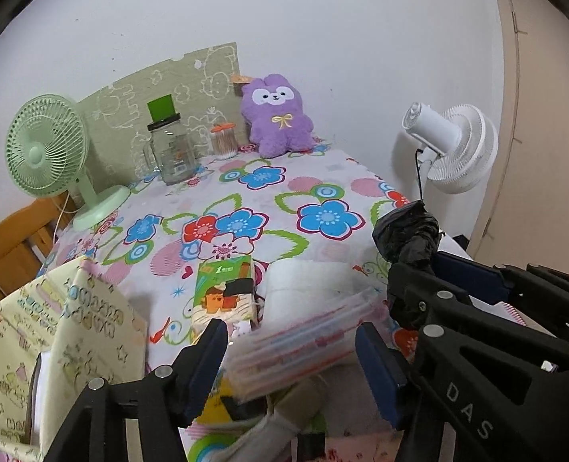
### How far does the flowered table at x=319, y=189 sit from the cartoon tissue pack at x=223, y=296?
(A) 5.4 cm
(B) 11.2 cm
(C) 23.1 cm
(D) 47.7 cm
(C)

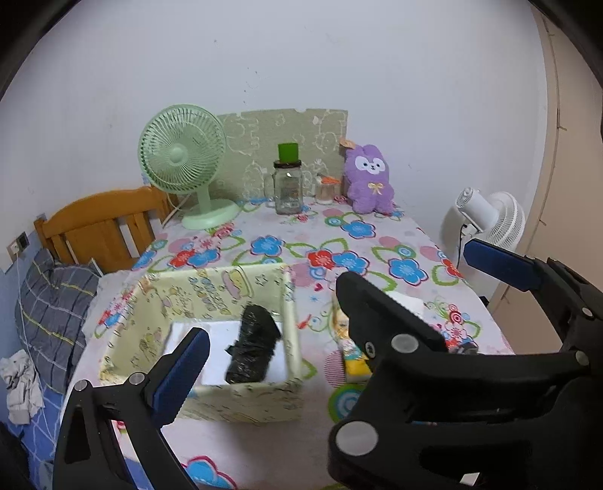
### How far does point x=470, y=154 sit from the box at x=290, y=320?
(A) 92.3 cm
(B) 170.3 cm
(A)

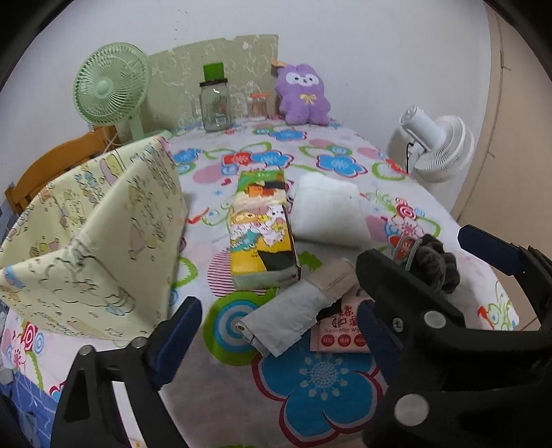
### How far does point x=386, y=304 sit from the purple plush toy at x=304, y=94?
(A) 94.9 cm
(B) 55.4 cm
(B)

